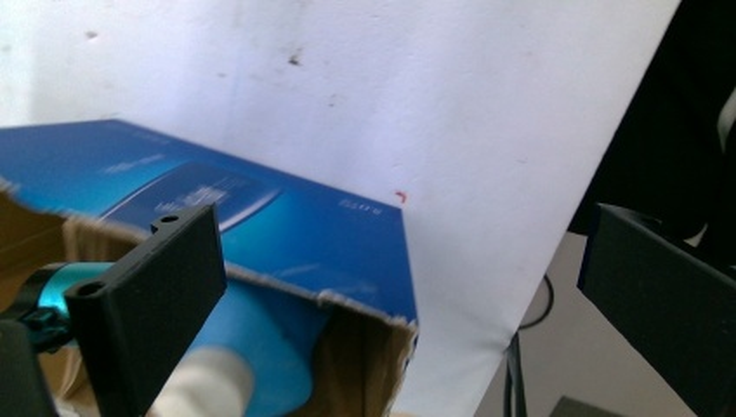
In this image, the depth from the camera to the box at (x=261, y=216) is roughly 21 centimeters.
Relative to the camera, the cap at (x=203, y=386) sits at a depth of 14 centimeters.
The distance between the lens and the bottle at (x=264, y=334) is 16 centimeters.
